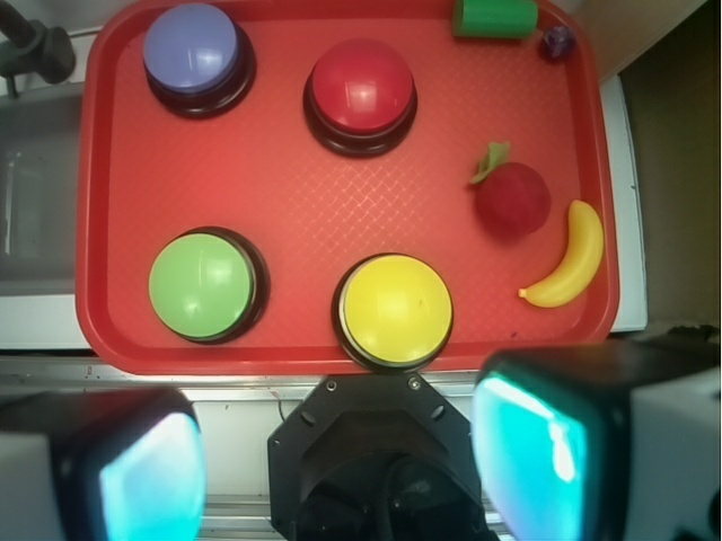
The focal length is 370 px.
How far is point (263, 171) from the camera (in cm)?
29.0
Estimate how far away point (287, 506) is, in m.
0.258
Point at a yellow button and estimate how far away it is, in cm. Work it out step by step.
Position in the image: (397, 308)
Edges: (339, 309), (451, 309)
Size in the image = 451 − 339 = 112 px
Actual size ≈ 7.5 cm
Distance = focal length × actual size ÷ size in the image = 370 × 7.5 ÷ 112 = 24.8 cm
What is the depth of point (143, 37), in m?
0.293
